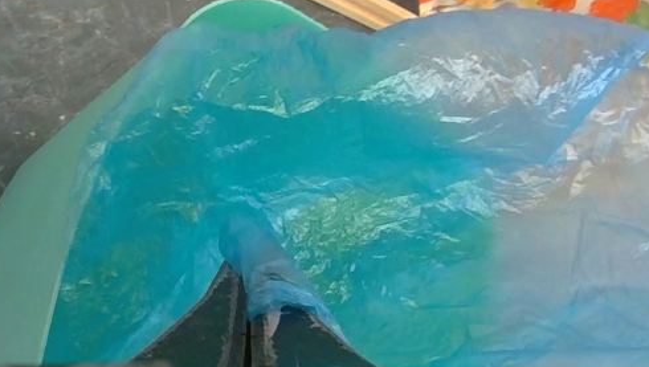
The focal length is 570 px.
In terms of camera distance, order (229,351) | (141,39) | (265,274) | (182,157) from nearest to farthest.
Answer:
(229,351)
(265,274)
(182,157)
(141,39)

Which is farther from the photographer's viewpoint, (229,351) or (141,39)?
(141,39)

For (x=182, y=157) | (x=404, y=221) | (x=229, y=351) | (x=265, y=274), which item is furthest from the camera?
(x=404, y=221)

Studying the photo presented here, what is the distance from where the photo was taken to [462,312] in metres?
0.23

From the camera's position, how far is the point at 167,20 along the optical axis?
1.594ft

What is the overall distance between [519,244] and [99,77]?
34.0cm

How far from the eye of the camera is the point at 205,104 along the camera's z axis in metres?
0.19

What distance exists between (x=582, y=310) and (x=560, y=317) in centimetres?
1.0

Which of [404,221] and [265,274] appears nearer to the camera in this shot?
[265,274]

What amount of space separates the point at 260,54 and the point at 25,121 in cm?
27.7

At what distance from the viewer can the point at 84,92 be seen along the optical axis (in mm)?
427

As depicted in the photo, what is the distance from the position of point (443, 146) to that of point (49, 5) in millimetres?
343

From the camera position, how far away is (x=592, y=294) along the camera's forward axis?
0.25 metres

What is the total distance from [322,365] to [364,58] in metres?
0.15

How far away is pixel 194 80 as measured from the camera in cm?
18.9

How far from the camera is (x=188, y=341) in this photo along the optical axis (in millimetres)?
84

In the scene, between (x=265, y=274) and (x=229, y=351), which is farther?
(x=265, y=274)

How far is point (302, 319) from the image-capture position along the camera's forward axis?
96mm

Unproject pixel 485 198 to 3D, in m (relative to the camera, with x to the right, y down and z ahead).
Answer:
(0.063, 0.006, 0.238)

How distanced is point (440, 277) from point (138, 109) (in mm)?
133

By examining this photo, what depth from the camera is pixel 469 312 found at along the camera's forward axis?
0.774 ft

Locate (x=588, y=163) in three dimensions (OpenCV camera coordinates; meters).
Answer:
(0.110, -0.008, 0.254)

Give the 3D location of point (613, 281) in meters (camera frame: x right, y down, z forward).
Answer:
(0.118, 0.041, 0.251)
